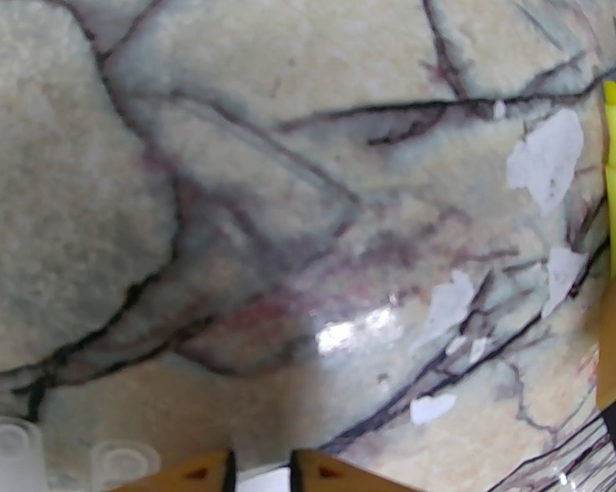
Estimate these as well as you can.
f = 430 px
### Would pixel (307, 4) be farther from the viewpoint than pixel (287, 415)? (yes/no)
no

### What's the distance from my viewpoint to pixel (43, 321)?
7 cm

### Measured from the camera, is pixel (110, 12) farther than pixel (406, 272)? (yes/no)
no

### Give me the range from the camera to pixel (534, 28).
9 cm

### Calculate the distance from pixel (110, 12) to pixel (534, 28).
10 cm

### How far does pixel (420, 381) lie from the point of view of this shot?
10 cm

